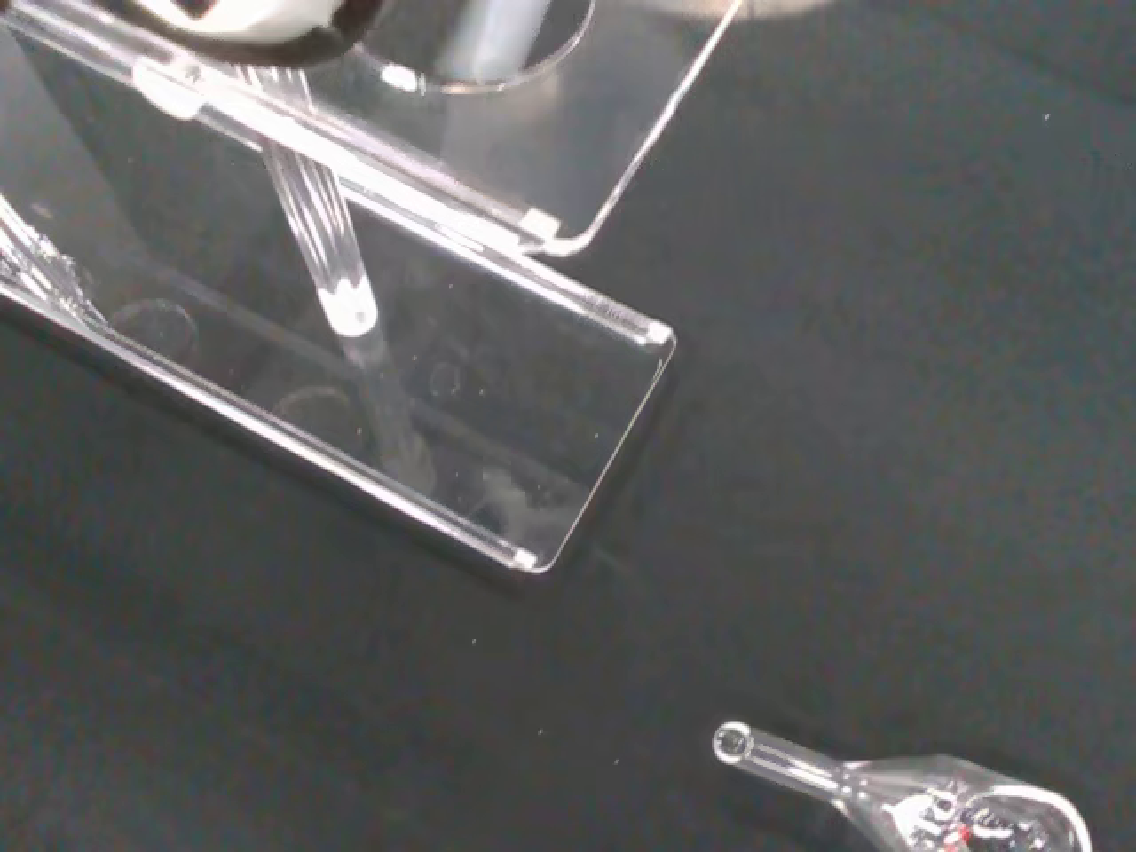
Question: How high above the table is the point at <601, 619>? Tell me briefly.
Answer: Measured up from the table, the point at <601, 619> is at 0.000 m.

